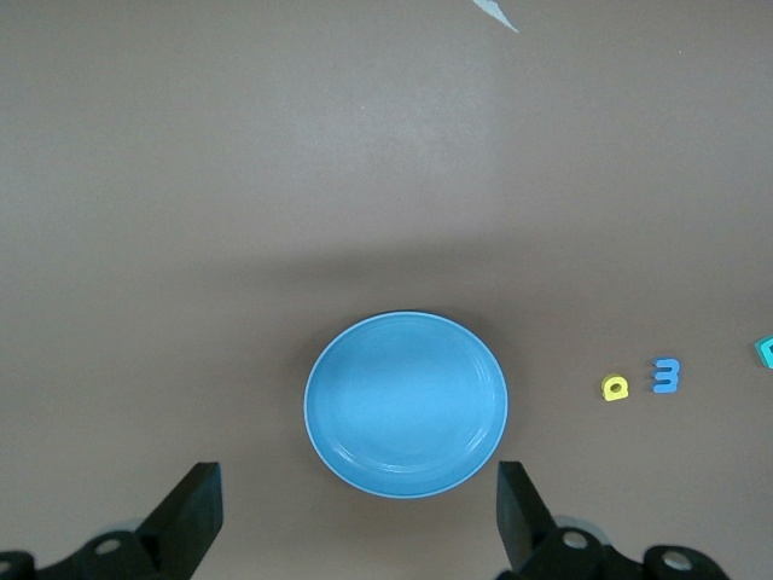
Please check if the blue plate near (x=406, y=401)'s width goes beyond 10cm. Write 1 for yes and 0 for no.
1

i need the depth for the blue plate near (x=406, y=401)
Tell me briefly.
In camera coordinates, the blue plate near (x=406, y=401) has a depth of 18.6in.

